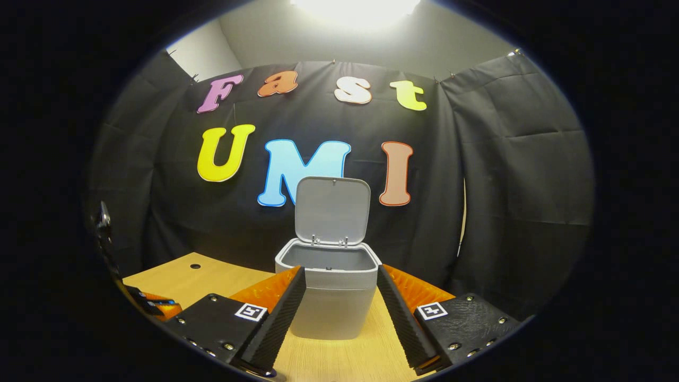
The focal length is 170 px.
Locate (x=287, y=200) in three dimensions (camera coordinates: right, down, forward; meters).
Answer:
(-0.205, 0.017, 0.618)

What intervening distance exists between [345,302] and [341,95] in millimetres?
897

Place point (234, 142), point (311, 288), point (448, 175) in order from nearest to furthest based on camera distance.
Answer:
point (311, 288)
point (234, 142)
point (448, 175)

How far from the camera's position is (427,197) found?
2.352ft

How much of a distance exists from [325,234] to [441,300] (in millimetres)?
401

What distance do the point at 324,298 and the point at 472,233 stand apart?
2.272ft

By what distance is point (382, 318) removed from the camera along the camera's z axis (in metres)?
0.386

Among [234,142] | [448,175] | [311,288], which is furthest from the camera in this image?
[448,175]

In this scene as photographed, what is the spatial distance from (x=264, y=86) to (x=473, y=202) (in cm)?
124.1

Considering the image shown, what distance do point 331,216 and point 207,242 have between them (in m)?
0.687

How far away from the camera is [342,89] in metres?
0.692

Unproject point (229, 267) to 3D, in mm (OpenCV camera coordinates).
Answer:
(-512, 370, 575)

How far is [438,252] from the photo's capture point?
68.5 centimetres

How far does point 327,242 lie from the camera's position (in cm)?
46.1

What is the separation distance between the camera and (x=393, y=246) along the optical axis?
2.359 feet

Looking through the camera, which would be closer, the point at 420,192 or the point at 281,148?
the point at 281,148

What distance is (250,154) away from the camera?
2.021ft

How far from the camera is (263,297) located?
0.278 ft

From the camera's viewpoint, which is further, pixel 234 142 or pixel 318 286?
pixel 234 142

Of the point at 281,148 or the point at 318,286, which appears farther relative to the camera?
the point at 281,148

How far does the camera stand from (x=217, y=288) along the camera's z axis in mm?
383

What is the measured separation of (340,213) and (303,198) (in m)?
0.110

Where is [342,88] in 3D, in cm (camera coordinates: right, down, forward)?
(0.8, -62.7, 69.4)
